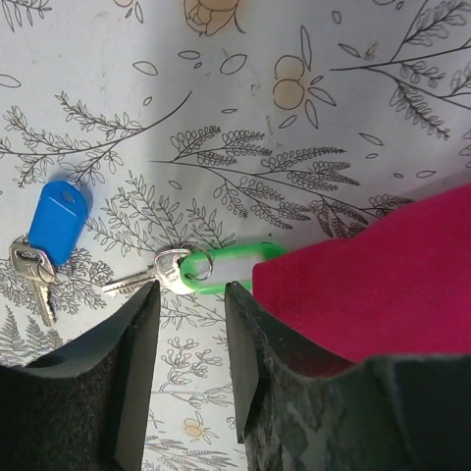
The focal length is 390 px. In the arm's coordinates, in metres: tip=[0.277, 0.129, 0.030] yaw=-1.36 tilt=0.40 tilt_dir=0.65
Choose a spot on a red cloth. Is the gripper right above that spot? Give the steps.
Red cloth: pixel (414, 285)
Going straight down, the gripper lands at: (203, 255)
Gap right in the picture ~ 0.078 m
Gap up in the picture ~ 0.011 m (measured parallel to the ground, though from here the point appears below the landing spot)
Picture right, in the arm's axes = (cos(yaw), sin(yaw)) = (cos(-1.36), sin(-1.36)) = (0.209, -0.978)
Picture up, in the arm's axes = (-sin(yaw), cos(yaw)) = (0.978, 0.209)
Move = gap right * picture right + gap up * picture up = 0.078 * (0.209, -0.978) + 0.011 * (0.978, 0.209) = (0.027, -0.074) m
Target = tip + move = (0.277, 0.129) + (0.027, -0.074) = (0.304, 0.055) m
Length of the move = sqrt(0.027**2 + (-0.074)**2) = 0.079 m
Lined up (within 0.02 m)? 0.079 >= 0.02, so no
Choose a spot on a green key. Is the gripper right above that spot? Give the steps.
Green key: pixel (234, 262)
Going straight down, the gripper lands at: (203, 255)
Gap right in the picture ~ 0.014 m
Gap up in the picture ~ -0.002 m
Picture right, in the arm's axes = (cos(yaw), sin(yaw)) = (cos(-1.36), sin(-1.36)) = (0.209, -0.978)
Picture up, in the arm's axes = (-sin(yaw), cos(yaw)) = (0.978, 0.209)
Move = gap right * picture right + gap up * picture up = 0.014 * (0.209, -0.978) + (-0.002) * (0.978, 0.209) = (0.001, -0.014) m
Target = tip + move = (0.277, 0.129) + (0.001, -0.014) = (0.278, 0.115) m
Length of the move = sqrt(0.001**2 + (-0.014)**2) = 0.014 m
Lined up (within 0.02 m)? 0.014 < 0.02, so yes
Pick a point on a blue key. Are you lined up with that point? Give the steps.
Blue key: pixel (61, 213)
Going straight down, the gripper lands at: (203, 255)
Gap right in the picture ~ -0.060 m
Gap up in the picture ~ 0.020 m
Picture right, in the arm's axes = (cos(yaw), sin(yaw)) = (cos(-1.36), sin(-1.36)) = (0.209, -0.978)
Picture up, in the arm's axes = (-sin(yaw), cos(yaw)) = (0.978, 0.209)
Move = gap right * picture right + gap up * picture up = -0.060 * (0.209, -0.978) + 0.020 * (0.978, 0.209) = (0.007, 0.063) m
Target = tip + move = (0.277, 0.129) + (0.007, 0.063) = (0.284, 0.192) m
Length of the move = sqrt(0.007**2 + 0.063**2) = 0.063 m
Lined up (within 0.02 m)? 0.063 >= 0.02, so no
